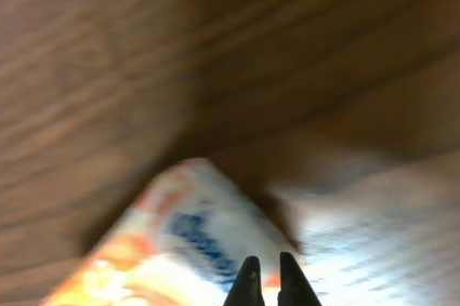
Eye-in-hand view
How far above or below the gripper's pointing line does the orange Kleenex tissue pack sit in the in-hand camera, in centimetres?
1.6 cm down
How far away does the orange Kleenex tissue pack sit from the point where this was shot?
A. 6.7 cm B. 10.9 cm
B
In the photo, does the orange Kleenex tissue pack appear to the left of the hand?
A. Yes B. No
A
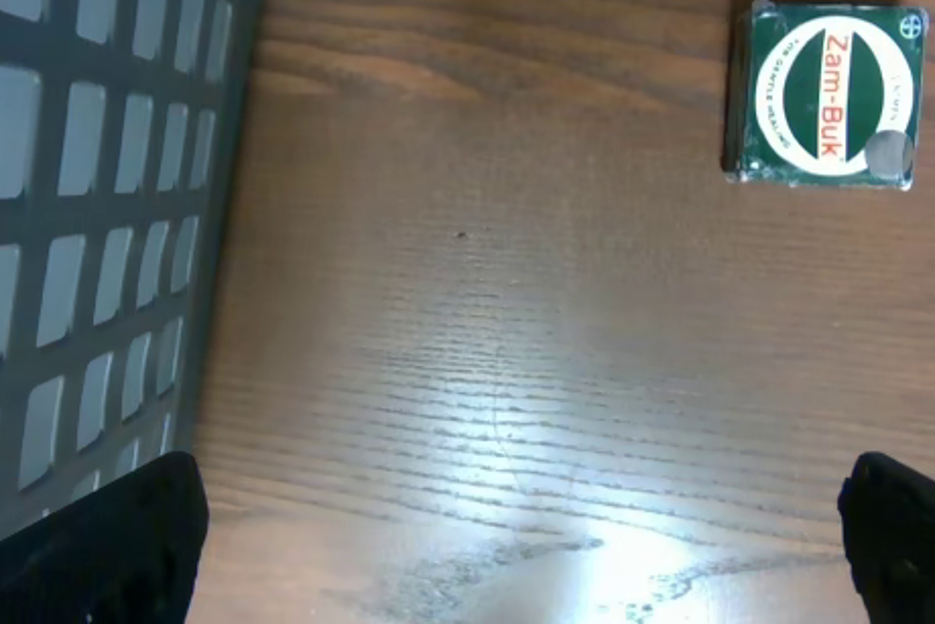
How far above or below the gripper's pointing line does the small green tin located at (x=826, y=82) sit in the in-hand camera?
A. 2.6 cm down B. 2.6 cm up
B
How far away does the small green tin sit from the point where this was shot?
A. 15.8 cm B. 23.3 cm
B
In the photo, does the small green tin appear to the left of the hand?
A. No B. Yes
A
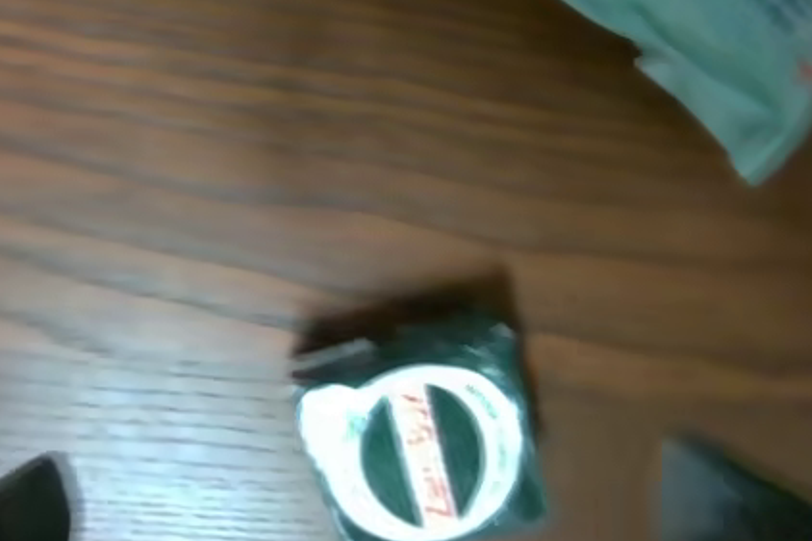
How far away does the packet located at (x=416, y=434) sit from the point where this was shot?
A. 4.0 cm B. 17.4 cm C. 8.4 cm D. 36.2 cm
B
In the photo, does the packet located at (x=416, y=434) appear to the left of the hand?
A. No B. Yes
A
